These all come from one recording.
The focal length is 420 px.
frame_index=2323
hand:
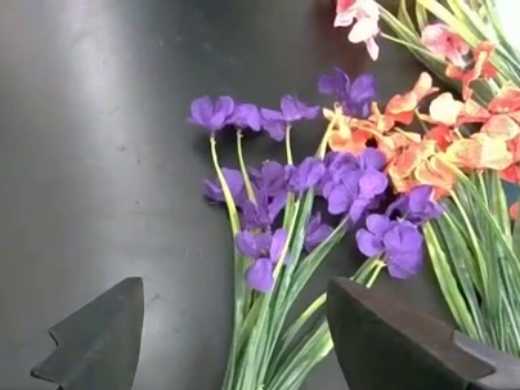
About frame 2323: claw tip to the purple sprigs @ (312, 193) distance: 13.3 cm
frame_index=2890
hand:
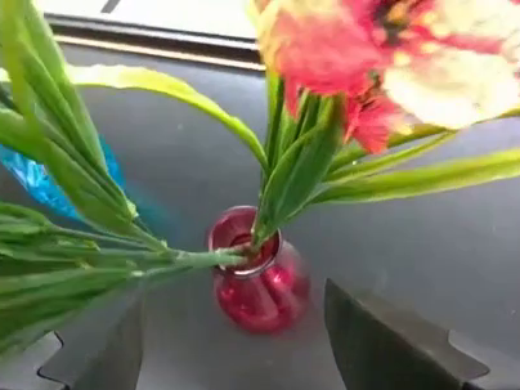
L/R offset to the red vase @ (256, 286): right: 1.9 cm
